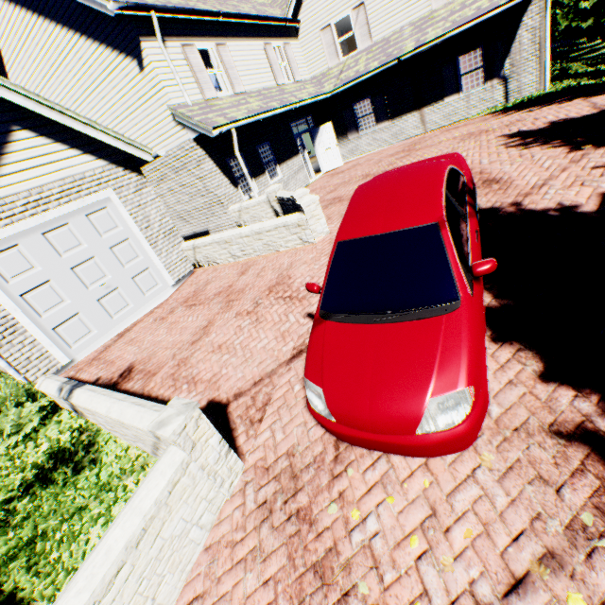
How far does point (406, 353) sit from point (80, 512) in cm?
514

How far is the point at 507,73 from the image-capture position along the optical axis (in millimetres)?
12891

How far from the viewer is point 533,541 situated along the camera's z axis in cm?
239

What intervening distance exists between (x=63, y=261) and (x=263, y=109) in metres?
8.67

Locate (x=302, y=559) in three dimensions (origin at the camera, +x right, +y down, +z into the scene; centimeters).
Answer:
(0, 253, 298)

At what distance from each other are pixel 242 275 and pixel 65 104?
1096cm

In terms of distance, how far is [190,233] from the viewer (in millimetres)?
12875

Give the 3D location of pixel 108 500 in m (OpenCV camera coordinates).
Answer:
(-2.86, 2.92, 4.46)

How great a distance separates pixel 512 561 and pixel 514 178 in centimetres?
630

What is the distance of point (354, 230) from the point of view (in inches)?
155

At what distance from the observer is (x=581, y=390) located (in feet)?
9.67

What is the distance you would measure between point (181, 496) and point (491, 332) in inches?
162

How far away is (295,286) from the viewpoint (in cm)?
627

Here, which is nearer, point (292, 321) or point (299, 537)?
point (299, 537)

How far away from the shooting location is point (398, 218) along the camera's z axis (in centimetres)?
364

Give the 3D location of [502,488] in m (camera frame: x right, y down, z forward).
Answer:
(1.78, 1.66, 2.70)

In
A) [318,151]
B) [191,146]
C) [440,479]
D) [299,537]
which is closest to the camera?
[440,479]

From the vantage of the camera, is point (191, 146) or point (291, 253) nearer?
point (291, 253)

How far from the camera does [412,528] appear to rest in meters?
2.78

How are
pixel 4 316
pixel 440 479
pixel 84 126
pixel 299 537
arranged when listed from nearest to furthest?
pixel 440 479 → pixel 299 537 → pixel 4 316 → pixel 84 126

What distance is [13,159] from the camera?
6.42 m

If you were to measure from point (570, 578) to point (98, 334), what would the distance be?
9018 millimetres

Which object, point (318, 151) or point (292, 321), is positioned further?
point (318, 151)
